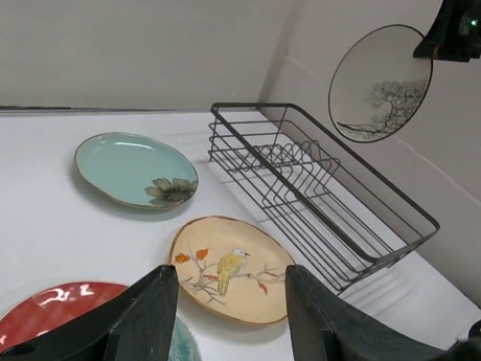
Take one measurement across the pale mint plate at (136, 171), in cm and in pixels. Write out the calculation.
True size ≈ 19.6 cm
Edges: (75, 158), (197, 183)
Apparent size = √((197 − 75)² + (183 − 158)²) = 125 px
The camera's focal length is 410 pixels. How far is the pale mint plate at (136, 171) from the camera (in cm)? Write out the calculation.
Distance from the camera = focal length × true size / apparent size = 410 × 19.6 / 125 = 64.3 cm
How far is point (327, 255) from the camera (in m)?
0.714
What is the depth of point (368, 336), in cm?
8.0
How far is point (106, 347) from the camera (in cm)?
7.7
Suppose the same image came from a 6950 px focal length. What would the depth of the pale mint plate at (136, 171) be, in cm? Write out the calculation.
Distance from the camera = focal length × true size / apparent size = 6950 × 19.6 / 125 = 1089.8 cm
